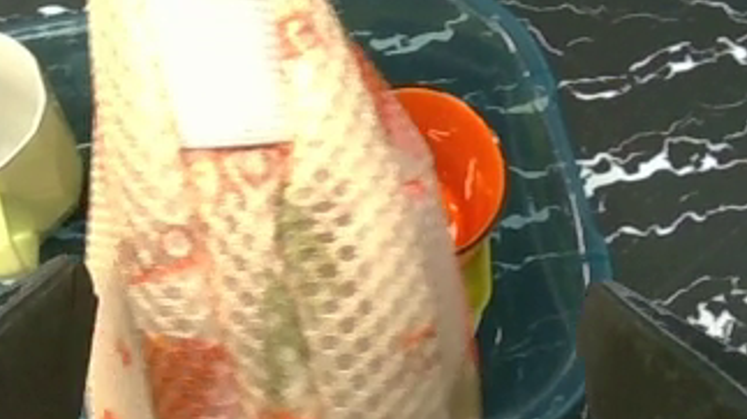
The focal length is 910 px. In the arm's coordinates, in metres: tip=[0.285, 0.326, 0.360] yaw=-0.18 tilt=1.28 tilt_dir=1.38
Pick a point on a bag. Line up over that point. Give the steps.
Bag: pixel (287, 378)
Going straight down, the gripper lands at: (324, 299)
Offset right in the image: about -0.006 m
Offset up in the image: about -0.018 m
Image right, in the arm's axes = (cos(yaw), sin(yaw)) = (cos(-0.18), sin(-0.18)) = (0.984, -0.179)
Image up, in the arm's axes = (-sin(yaw), cos(yaw)) = (0.179, 0.984)
Move = offset right * image right + offset up * image up = -0.006 * (0.984, -0.179) + (-0.018) * (0.179, 0.984) = (-0.009, -0.017) m
Target = tip + move = (0.285, 0.326) + (-0.009, -0.017) = (0.276, 0.309) m
Distance to move = sqrt((-0.009)^2 + (-0.017)^2) = 0.019 m
Lined up before moving (within 0.02 m)? 0.019 < 0.02, so yes
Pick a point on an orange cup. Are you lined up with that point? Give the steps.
Orange cup: pixel (456, 135)
Going straight down, the gripper lands at: (324, 299)
Offset right in the image: about 0.072 m
Offset up in the image: about 0.152 m
Image right, in the arm's axes = (cos(yaw), sin(yaw)) = (cos(-0.18), sin(-0.18)) = (0.984, -0.179)
Image up, in the arm's axes = (-sin(yaw), cos(yaw)) = (0.179, 0.984)
Move = offset right * image right + offset up * image up = 0.072 * (0.984, -0.179) + 0.152 * (0.179, 0.984) = (0.098, 0.137) m
Target = tip + move = (0.285, 0.326) + (0.098, 0.137) = (0.383, 0.463) m
Distance to move = sqrt(0.098^2 + 0.137^2) = 0.168 m
Lined up (within 0.02 m)? 0.168 >= 0.02, so no
